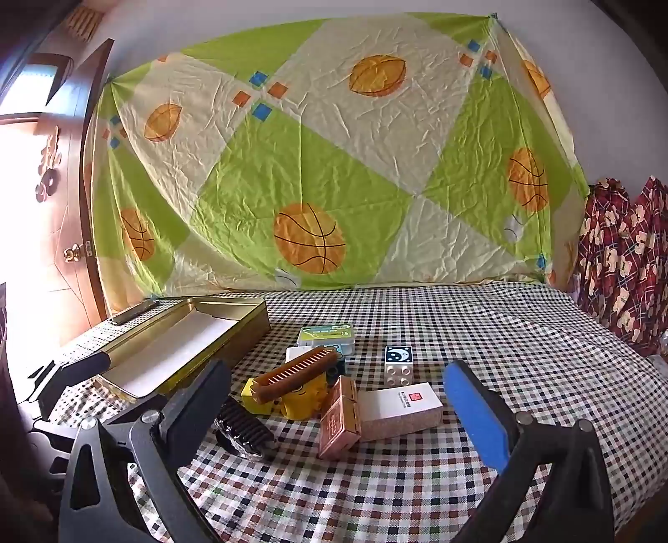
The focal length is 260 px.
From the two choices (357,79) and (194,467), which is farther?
(357,79)

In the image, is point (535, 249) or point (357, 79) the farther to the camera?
point (535, 249)

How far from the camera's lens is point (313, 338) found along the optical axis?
340 millimetres

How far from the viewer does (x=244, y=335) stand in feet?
1.140

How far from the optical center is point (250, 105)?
453 mm

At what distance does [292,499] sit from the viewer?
13.9cm

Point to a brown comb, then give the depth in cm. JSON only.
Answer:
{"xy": [294, 369], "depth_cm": 24.2}

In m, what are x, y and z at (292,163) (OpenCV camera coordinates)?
(-0.094, -0.263, 0.492)

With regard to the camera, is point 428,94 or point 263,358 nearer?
point 263,358

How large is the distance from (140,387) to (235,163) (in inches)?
18.89

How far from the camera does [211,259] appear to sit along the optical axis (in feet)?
1.947

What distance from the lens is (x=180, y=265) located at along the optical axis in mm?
595

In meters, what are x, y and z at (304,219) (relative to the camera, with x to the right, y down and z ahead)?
(-0.068, -0.145, 0.528)

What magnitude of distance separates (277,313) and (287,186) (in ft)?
0.875

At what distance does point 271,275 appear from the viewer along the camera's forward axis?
59.4cm

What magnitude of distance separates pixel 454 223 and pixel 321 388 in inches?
17.64

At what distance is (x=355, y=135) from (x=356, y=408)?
50.0cm

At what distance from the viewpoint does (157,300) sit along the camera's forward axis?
0.604 m
